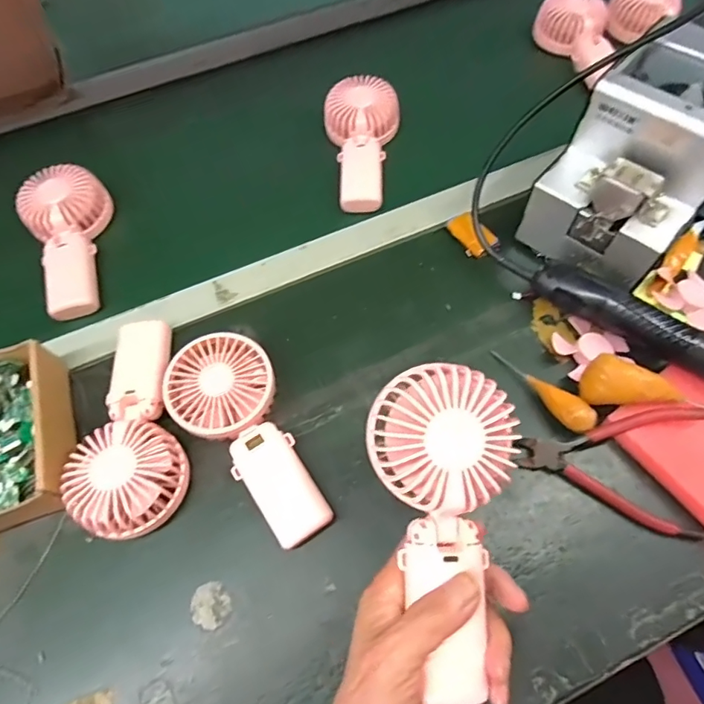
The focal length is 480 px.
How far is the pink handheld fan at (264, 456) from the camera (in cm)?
39.7
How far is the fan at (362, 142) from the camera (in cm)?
56.3
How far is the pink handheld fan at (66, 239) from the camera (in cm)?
50.5
